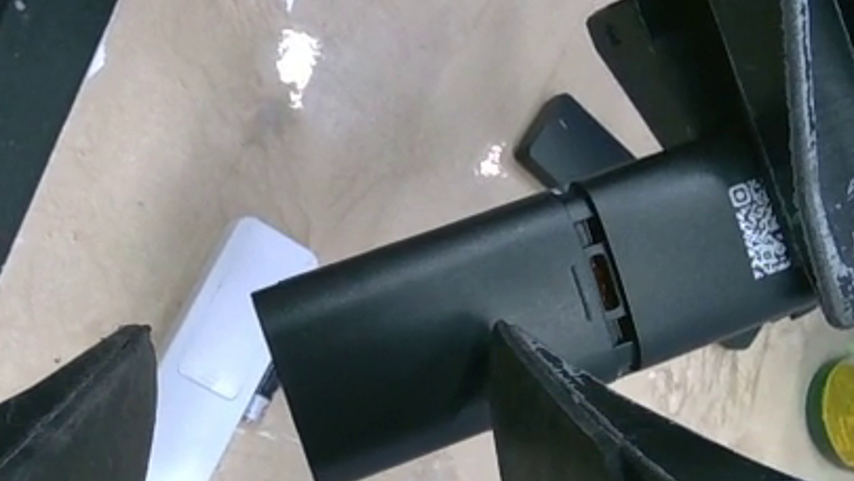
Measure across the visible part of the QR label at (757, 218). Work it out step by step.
True span ≈ 1.9 cm
Endpoints: (745, 181), (774, 272)
Span in pixels = √((774 - 745)² + (272 - 181)²) = 96 px
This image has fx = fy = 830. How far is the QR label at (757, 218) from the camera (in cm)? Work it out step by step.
Depth = focal length · true span / span in pixels = 830 · 1.9 / 96 = 16.4 cm
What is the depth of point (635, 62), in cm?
18.3
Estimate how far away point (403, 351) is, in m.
0.15
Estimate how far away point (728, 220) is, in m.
0.16
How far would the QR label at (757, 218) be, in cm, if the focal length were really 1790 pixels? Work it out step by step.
Depth = focal length · true span / span in pixels = 1790 · 1.9 / 96 = 35.4 cm
